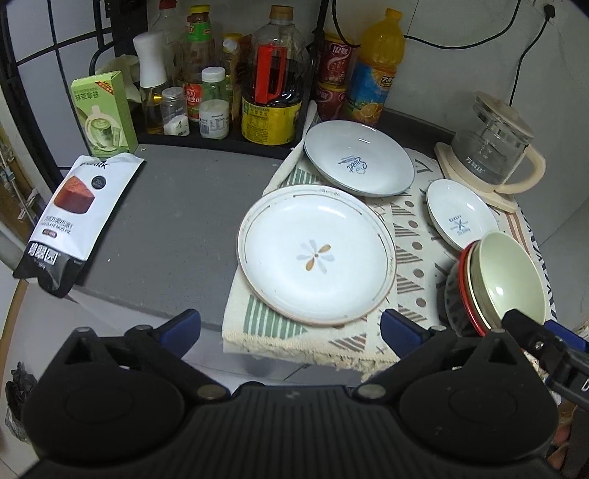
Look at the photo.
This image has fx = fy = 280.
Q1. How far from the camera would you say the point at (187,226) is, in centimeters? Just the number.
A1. 36.0

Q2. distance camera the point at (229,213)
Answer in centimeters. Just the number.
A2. 38.1

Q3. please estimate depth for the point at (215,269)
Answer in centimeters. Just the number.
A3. 33.2

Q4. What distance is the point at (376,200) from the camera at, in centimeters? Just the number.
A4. 43.0

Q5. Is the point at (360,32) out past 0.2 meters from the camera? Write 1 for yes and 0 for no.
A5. 1

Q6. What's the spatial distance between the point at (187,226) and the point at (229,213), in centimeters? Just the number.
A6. 6.2

